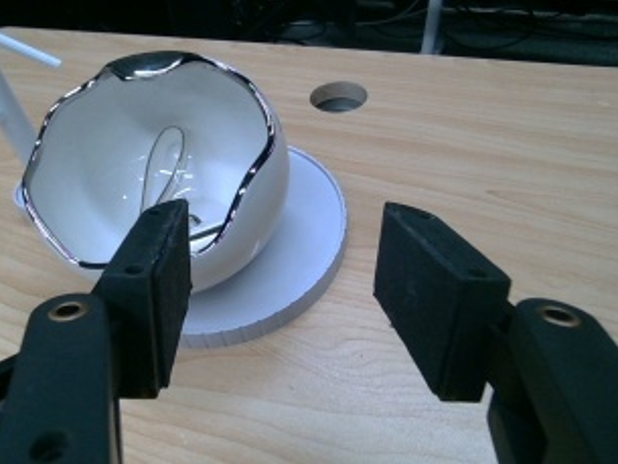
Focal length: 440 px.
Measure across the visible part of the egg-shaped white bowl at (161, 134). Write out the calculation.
Physical size ≈ 13.6 cm
Opposite edges: (33, 150), (286, 184)
Size in pixels = √((286 - 33)² + (184 - 150)²) = 255 px
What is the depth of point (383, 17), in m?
1.91
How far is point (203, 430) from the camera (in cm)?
21.1
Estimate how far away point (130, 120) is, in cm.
27.2
